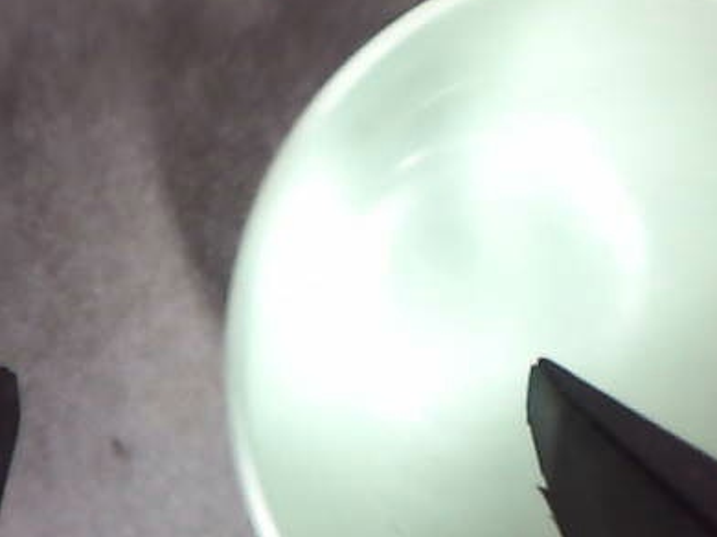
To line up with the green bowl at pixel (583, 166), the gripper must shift right.
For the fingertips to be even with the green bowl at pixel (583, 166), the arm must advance 0.068 m.
